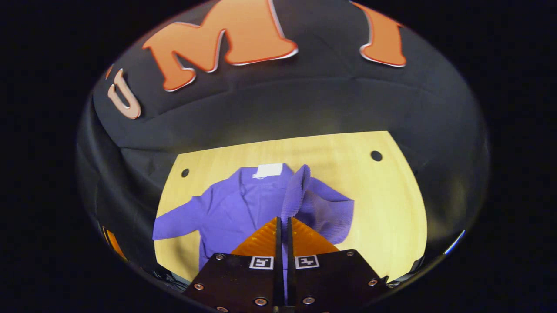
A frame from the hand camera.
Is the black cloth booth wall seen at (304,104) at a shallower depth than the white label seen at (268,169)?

Yes

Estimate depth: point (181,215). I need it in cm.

42.6 centimeters

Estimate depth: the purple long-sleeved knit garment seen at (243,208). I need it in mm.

420 millimeters

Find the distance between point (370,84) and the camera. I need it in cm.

27.9 centimeters

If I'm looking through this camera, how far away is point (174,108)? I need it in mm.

339 millimeters

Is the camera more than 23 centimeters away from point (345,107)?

Yes

